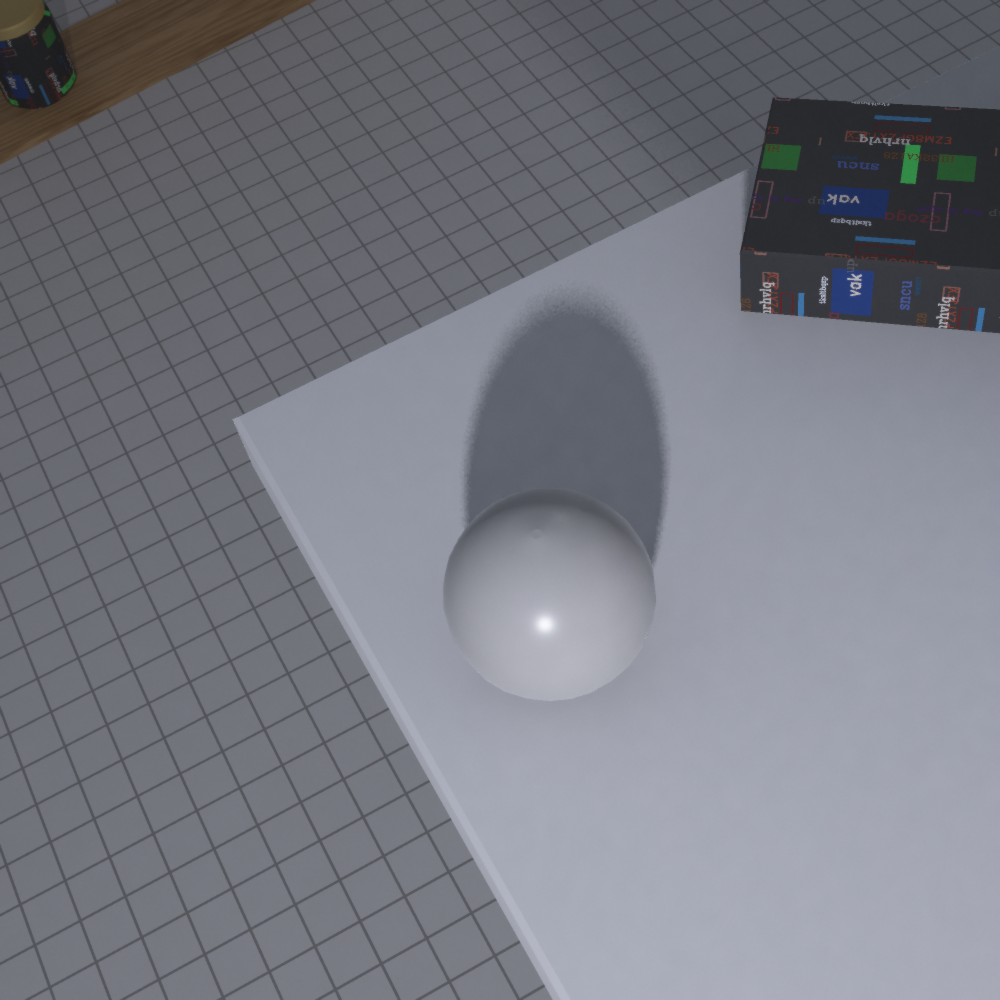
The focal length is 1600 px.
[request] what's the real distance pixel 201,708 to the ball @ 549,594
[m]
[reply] 0.998 m.
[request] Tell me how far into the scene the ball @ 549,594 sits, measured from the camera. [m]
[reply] 0.399 m.
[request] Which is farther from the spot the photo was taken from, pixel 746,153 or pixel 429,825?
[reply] Pixel 746,153.
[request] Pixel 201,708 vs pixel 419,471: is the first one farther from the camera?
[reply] Yes.
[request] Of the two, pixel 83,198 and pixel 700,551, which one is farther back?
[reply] Pixel 83,198.
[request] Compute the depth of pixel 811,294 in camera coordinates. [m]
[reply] 0.499 m.
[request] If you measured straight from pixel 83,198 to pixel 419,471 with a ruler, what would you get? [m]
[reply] 1.363 m.
